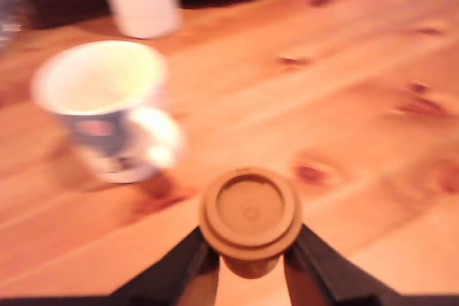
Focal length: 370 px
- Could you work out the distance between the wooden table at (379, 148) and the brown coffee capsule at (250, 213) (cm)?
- about 22.2 cm
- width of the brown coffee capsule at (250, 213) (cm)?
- about 3.0 cm
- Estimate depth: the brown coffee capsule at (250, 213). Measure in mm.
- about 107 mm
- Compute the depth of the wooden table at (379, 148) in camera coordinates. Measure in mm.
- about 297 mm
